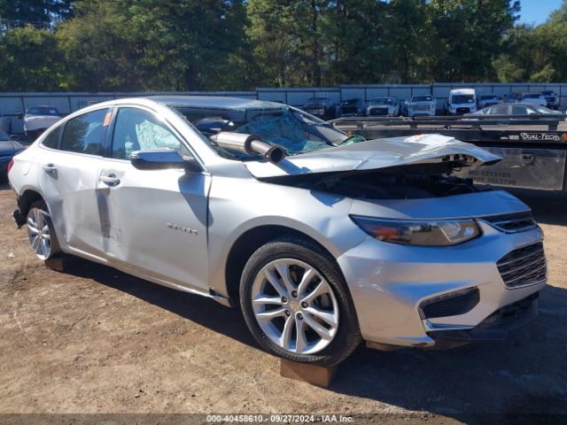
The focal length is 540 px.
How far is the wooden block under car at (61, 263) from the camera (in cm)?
523.0
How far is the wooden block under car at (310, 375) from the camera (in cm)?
317.6
